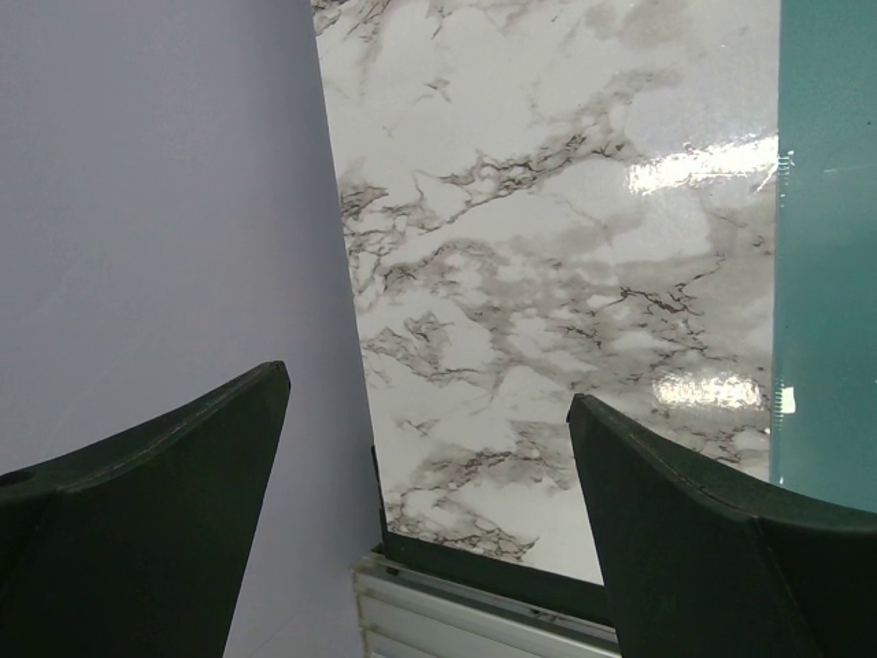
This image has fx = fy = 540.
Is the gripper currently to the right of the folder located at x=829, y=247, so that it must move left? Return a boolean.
False
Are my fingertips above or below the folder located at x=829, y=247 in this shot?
Below
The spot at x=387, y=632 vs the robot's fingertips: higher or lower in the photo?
Lower
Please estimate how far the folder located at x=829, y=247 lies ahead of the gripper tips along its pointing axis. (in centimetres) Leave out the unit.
7.6
